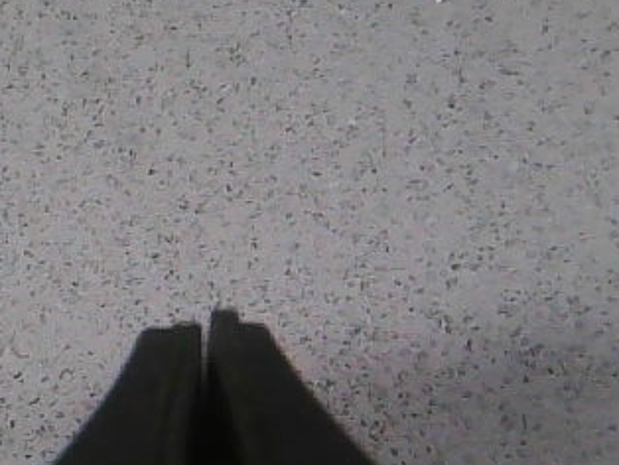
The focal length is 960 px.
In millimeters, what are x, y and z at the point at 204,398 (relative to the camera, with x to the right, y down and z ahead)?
(-12, 19, 114)

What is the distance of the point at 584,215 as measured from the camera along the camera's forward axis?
1.107ft

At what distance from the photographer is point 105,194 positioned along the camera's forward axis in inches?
14.57

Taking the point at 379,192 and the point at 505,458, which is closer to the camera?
the point at 505,458

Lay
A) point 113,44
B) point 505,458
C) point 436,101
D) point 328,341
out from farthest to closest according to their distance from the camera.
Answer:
point 113,44
point 436,101
point 328,341
point 505,458

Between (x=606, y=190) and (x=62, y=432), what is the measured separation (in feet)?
0.668

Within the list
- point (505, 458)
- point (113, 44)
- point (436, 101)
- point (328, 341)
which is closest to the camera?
point (505, 458)

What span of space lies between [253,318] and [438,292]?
0.210 feet

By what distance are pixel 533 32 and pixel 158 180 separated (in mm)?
151

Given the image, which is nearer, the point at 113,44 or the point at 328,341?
the point at 328,341

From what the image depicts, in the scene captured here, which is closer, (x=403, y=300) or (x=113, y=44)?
(x=403, y=300)

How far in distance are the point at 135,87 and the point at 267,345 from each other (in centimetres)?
28.8

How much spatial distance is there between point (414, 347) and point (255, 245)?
0.067 metres

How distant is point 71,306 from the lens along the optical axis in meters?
0.355

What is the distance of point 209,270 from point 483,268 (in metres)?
0.095

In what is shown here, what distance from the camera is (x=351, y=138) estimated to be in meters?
0.362

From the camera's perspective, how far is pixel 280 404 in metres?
0.100

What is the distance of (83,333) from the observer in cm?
35.0

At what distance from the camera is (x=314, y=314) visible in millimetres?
339

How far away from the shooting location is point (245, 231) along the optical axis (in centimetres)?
35.5

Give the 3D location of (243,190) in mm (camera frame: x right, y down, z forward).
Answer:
(-25, -16, 361)

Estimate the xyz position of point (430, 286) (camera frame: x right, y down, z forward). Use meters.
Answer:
(0.041, 0.018, 0.336)

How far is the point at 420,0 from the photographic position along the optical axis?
381 millimetres
